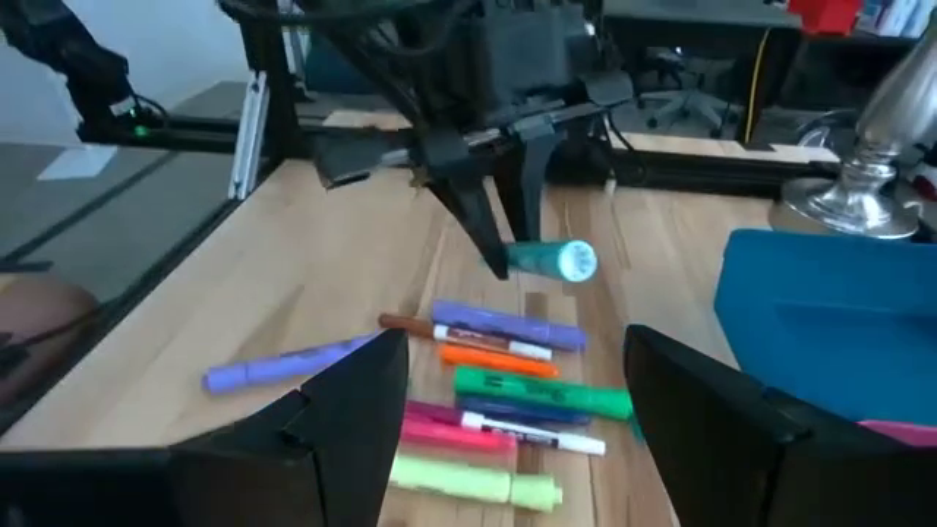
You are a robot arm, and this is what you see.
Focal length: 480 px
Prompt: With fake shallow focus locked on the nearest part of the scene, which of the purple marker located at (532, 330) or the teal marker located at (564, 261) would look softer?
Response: The purple marker

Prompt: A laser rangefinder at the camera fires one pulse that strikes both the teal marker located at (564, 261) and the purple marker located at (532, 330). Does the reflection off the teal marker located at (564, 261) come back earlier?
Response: Yes

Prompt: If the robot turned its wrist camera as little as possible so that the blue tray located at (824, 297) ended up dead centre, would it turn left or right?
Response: Right

